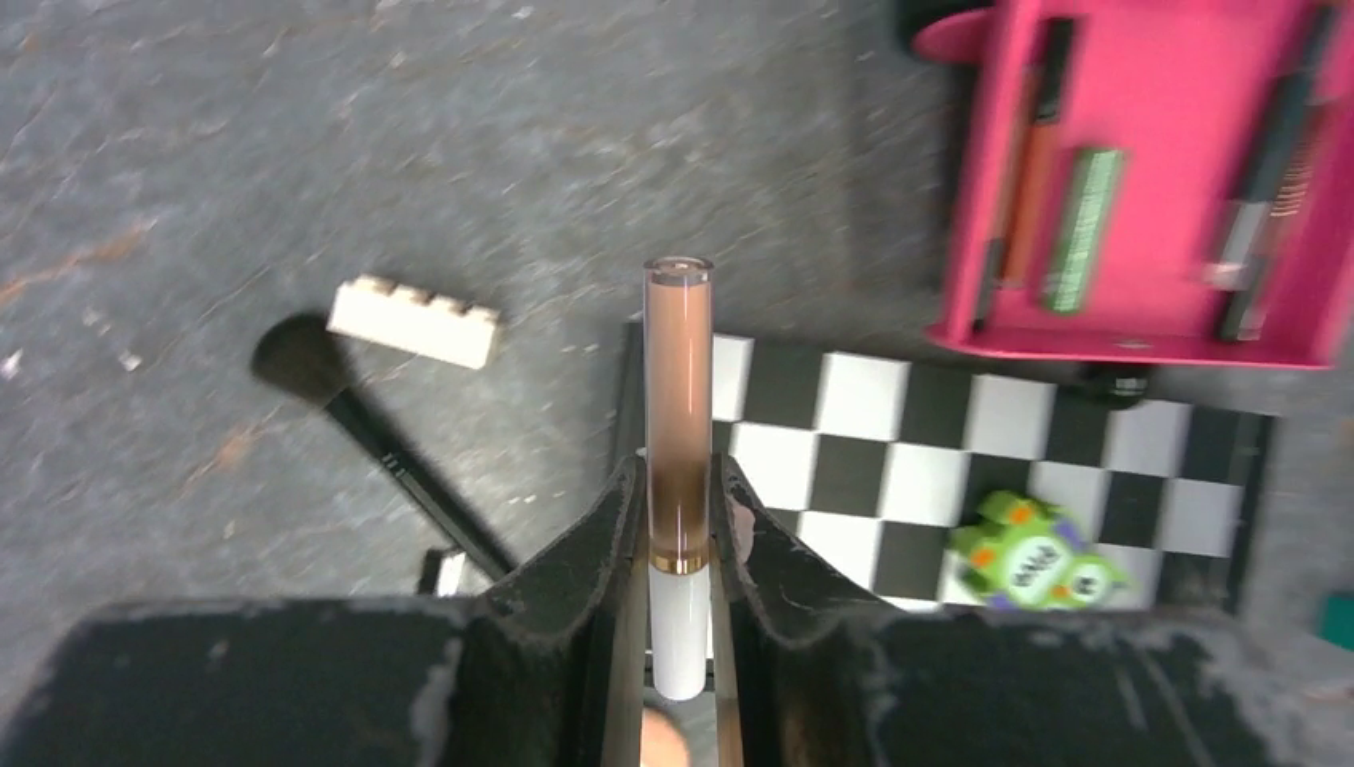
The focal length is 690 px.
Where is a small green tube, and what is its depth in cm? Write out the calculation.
Location: (1097, 166)
Endpoints: (1058, 313), (1103, 148)
Apparent span = √((1103 − 1058)² + (313 − 148)²) = 171 px
Actual span ≈ 6.6 cm
Distance from the camera = focal length × actual span / apparent span = 690 × 6.6 / 171 = 26.6 cm
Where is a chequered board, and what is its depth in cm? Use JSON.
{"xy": [872, 440], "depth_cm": 30.7}
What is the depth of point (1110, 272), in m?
0.30
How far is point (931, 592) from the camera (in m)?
0.32
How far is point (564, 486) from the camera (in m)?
0.33
